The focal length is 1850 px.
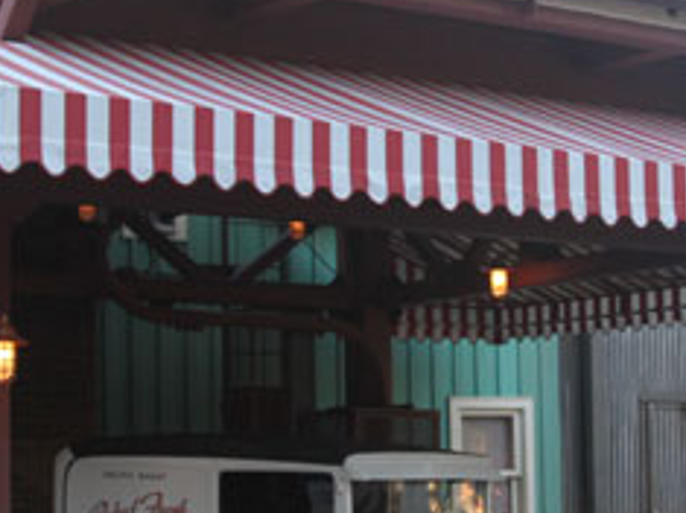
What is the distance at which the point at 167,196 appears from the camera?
29.5 ft

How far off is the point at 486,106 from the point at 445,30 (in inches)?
28.7

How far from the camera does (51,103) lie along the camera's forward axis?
7196 millimetres

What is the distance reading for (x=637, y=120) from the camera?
1023cm

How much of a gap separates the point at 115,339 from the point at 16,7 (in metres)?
5.21

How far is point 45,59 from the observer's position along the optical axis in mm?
8027

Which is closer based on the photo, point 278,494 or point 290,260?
point 278,494

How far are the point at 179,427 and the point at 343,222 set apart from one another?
417 cm

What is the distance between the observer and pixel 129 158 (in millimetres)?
7293

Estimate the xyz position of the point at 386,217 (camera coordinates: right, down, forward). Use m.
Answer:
(0.23, -0.21, 9.75)

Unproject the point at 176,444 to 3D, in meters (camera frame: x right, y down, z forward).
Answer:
(-0.89, 1.01, 10.03)

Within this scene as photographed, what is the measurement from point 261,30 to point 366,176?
1828 millimetres

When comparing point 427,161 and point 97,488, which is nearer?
point 427,161

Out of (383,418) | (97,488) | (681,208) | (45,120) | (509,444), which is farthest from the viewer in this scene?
(509,444)

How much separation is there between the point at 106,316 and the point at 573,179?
18.2 ft

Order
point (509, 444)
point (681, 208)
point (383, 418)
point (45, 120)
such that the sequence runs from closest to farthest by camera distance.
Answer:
point (45, 120) → point (681, 208) → point (383, 418) → point (509, 444)

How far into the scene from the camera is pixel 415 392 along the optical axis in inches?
592

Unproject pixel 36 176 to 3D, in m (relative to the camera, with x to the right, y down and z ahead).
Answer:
(-1.39, -0.36, 8.49)

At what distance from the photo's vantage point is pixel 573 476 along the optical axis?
1564 cm

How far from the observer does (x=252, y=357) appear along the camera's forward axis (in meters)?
13.8

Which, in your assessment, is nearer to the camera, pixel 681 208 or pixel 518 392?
pixel 681 208

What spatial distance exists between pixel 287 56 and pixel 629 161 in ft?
6.32

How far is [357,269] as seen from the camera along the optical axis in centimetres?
1309
